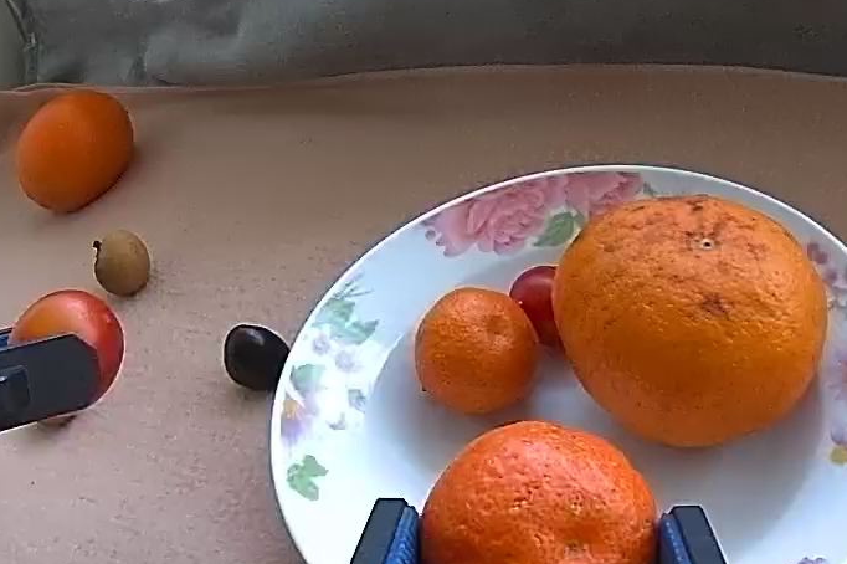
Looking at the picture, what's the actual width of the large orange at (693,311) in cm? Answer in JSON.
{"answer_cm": 6.9}
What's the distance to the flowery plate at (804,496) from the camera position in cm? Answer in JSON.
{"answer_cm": 18.1}
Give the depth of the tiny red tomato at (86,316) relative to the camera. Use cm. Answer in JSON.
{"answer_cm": 17.1}
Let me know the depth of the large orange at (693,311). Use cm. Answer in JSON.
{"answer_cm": 17.7}
